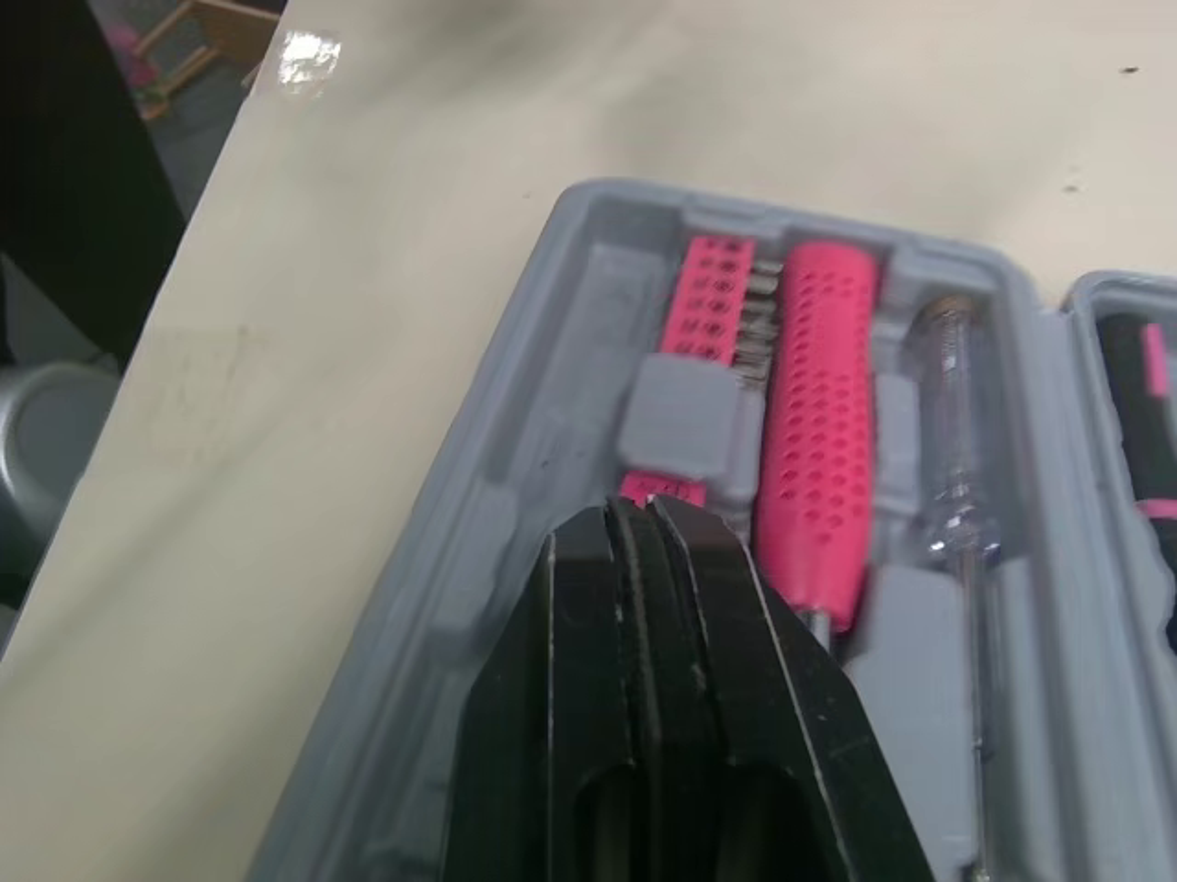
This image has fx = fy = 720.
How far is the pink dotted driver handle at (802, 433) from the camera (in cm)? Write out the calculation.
Actual span: about 2.1 cm
Endpoints: (765, 430), (872, 440)
Span in pixels = sqrt((872 - 765)^2 + (440 - 430)^2) = 107 px
Depth = focal length * actual span / span in pixels = 720 * 2.1 / 107 = 14.1 cm
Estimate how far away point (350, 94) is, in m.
0.244
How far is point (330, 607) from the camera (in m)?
0.131
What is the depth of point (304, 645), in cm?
12.7
